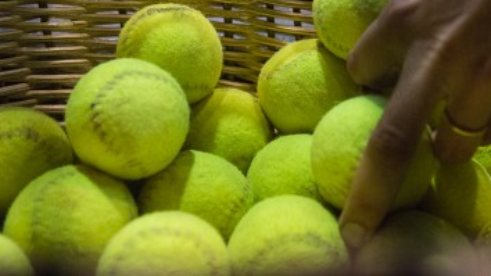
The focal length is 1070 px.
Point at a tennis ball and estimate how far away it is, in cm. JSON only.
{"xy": [126, 118], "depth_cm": 56.3}
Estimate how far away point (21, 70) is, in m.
0.736
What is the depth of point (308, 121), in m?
0.662
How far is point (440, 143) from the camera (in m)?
0.567
